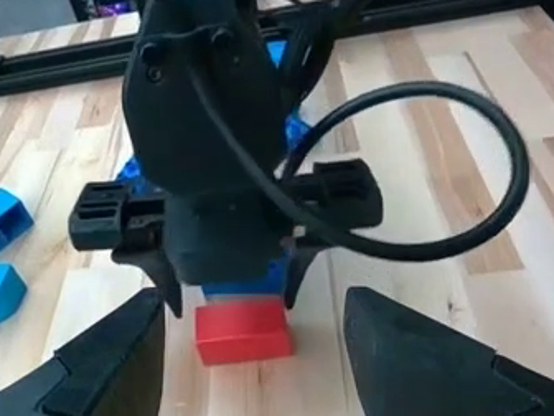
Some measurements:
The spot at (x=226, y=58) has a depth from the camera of 0.194 metres.
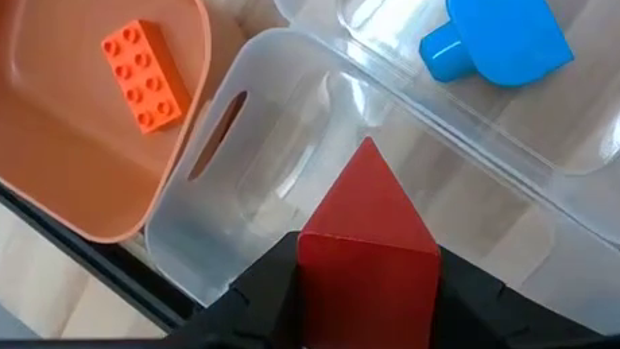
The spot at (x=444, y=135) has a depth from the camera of 0.250 metres.
